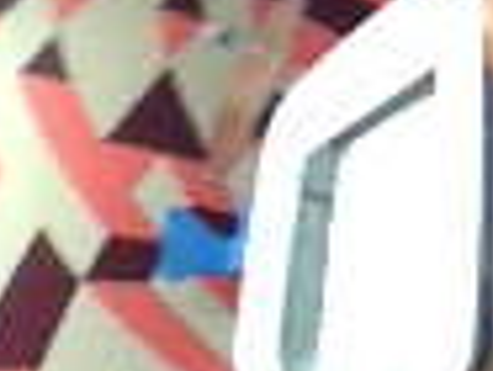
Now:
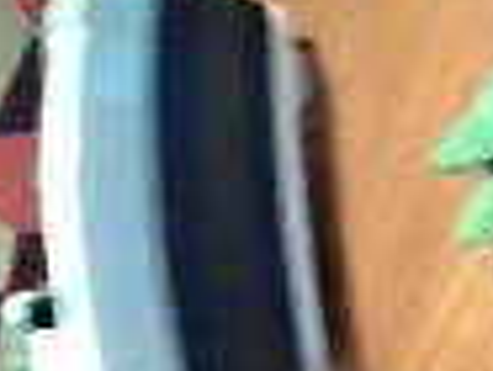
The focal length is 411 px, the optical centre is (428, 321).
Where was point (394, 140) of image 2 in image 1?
out of view
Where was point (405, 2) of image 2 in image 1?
out of view
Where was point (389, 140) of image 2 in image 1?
out of view
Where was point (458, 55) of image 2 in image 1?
out of view
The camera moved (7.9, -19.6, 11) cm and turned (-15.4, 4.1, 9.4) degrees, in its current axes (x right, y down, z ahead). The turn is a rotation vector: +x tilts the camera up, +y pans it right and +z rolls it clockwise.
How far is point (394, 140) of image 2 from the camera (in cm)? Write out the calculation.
In image 1: out of view, so can't triangulate
Depth by eye ~ 16.9 cm
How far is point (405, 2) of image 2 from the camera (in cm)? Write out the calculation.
In image 1: out of view, so can't triangulate
Depth by eye ~ 15.1 cm
